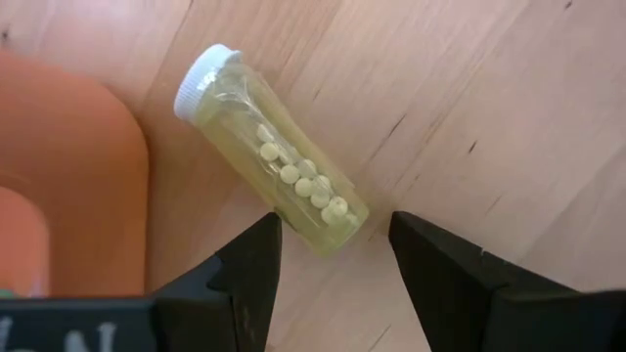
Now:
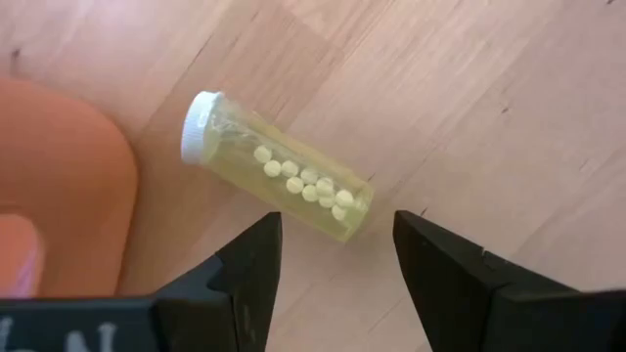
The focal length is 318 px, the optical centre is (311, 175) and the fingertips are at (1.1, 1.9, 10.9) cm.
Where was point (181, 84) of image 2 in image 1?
[175, 45]
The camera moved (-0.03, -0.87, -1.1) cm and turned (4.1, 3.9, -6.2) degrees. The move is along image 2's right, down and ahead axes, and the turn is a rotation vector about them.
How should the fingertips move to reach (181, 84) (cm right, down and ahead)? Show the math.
Match in image 1: (175, 45)
Lens distortion: small
Corrected for the turn = (175, 45) rotated by (-4.1, -3.9, 6.2) degrees = (167, 52)
Parallax in y = 52 - 84 = -32 px
Pixels from centre = 52 - 175 = -123 px
Depth = (focal length × move down - pixels from centre × move ahead) / parallax = (318 × (-0.87) - (-123) × (-1.1)) / (-32) = (-276.66 - 135.3) / (-32) = -411.96 / (-32) = 12.9 cm
Right of the camera = (x - centre x) × depth / focal length = (181 - 311) × 12.9 / 318 = -5.3 cm
Down from the camera = (y - centre y) × depth / focal length = (84 - 175) × 12.9 / 318 = -3.7 cm
From the fingertips = (right, down, depth) - fingertips = (-5.3, -3.7, 12.9) - (1.1, 1.9, 10.9) = (-6.4, -5.6, 2.0) cm
Between the fingers? no
